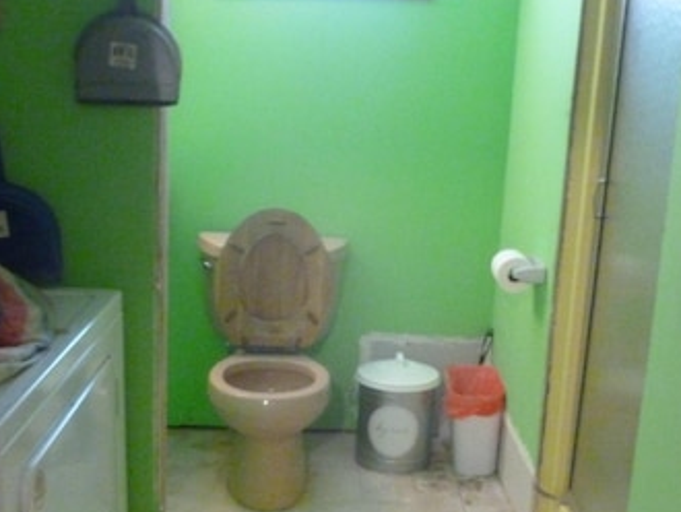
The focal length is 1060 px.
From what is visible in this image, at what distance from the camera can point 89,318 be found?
1.88 m

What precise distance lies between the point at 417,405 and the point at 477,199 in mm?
742

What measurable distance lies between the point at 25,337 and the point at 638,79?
1589 millimetres

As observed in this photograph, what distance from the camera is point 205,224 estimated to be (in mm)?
3591

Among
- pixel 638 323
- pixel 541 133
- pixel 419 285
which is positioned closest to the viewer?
pixel 638 323

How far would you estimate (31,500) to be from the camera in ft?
4.92

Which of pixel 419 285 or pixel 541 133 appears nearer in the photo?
pixel 541 133

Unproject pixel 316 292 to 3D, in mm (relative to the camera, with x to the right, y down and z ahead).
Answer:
(-77, 118, 3402)

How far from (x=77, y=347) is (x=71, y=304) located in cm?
21

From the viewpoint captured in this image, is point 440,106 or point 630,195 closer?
point 630,195

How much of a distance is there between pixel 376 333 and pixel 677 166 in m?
1.93

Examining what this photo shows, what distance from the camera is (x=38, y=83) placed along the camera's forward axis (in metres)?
2.05

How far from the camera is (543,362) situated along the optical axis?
115 inches

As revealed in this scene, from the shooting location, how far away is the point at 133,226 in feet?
6.88

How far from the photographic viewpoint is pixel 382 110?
3.54m

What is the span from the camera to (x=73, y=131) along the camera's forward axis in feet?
6.77

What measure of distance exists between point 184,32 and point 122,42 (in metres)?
1.51

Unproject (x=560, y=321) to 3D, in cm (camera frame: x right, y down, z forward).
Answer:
(59, 18, 285)

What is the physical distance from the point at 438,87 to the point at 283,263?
78 centimetres

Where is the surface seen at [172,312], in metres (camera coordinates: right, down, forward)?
(-0.59, 0.20, 3.67)

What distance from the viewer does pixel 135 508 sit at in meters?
2.24

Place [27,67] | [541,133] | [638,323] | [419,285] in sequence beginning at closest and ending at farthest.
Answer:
[27,67] < [638,323] < [541,133] < [419,285]

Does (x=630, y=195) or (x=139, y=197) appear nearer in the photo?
(x=139, y=197)
